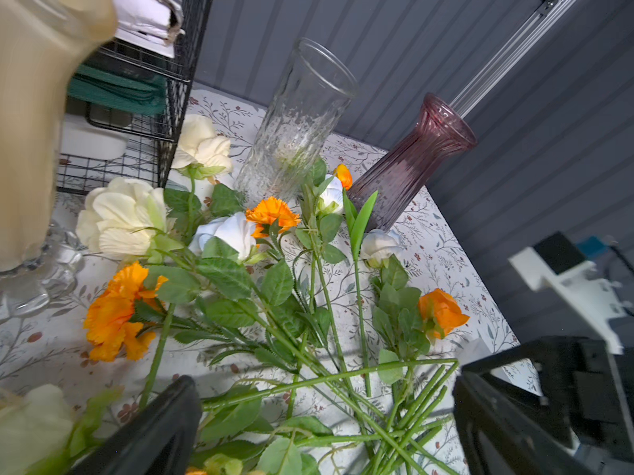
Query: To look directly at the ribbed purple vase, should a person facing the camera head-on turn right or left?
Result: left
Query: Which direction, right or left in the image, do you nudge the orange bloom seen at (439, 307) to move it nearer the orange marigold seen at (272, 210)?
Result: left
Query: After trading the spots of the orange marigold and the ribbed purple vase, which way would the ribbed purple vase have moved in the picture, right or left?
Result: left
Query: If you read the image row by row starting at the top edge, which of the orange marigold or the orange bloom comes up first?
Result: the orange marigold
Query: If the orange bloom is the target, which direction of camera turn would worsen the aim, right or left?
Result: left
